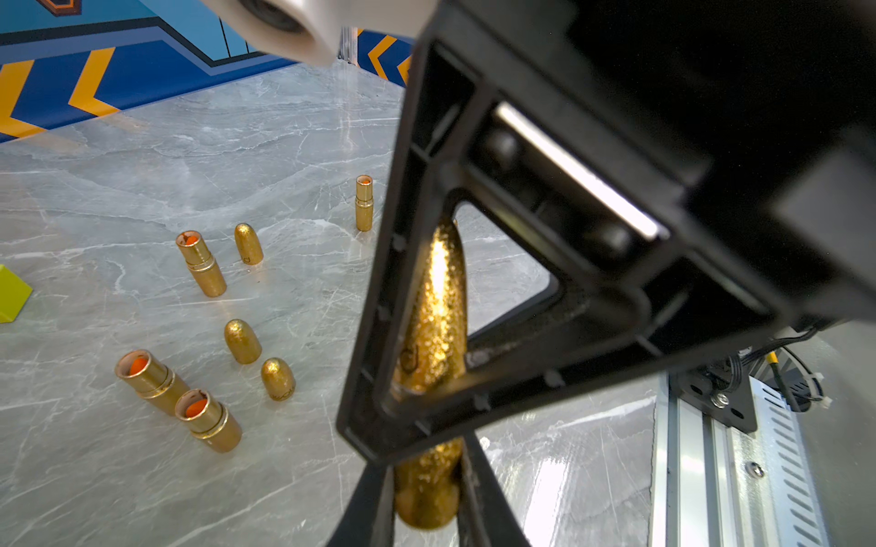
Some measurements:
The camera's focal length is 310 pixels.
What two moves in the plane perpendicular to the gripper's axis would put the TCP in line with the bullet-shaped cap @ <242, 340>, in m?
left: 0.135 m; down: 0.057 m
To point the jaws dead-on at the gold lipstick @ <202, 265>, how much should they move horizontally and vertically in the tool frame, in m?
left: 0.179 m; down: 0.020 m
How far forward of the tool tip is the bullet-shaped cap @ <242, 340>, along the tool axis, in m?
0.114 m
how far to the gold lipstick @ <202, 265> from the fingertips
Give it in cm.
23.9 cm
